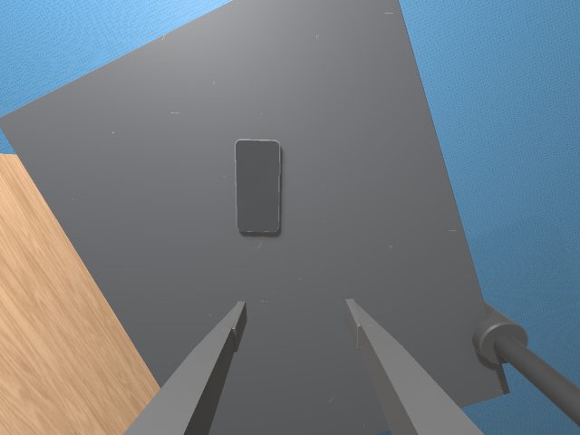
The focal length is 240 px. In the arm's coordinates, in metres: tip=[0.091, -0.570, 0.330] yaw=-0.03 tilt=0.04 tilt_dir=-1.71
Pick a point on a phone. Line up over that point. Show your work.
Phone: pixel (257, 185)
Going straight down, the gripper lands at: (294, 226)
Offset right in the picture ≈ -0.059 m
Offset up in the picture ≈ 0.076 m
Picture right, in the arm's axes = (cos(yaw), sin(yaw)) = (cos(-0.03), sin(-0.03)) = (1.000, -0.030)
Picture up, in the arm's axes = (-sin(yaw), cos(yaw)) = (0.030, 1.000)
Move = offset right × picture right + offset up × picture up = -0.059 × (1.000, -0.030) + 0.076 × (0.030, 1.000) = (-0.057, 0.078) m
New position = tip + move = (0.091, -0.570) + (-0.057, 0.078) = (0.034, -0.492) m
Distance to move = √((-0.057)² + 0.078²) = 0.097 m
Lined up to begin with (within 0.02 m)? 0.097 ≥ 0.02, so no
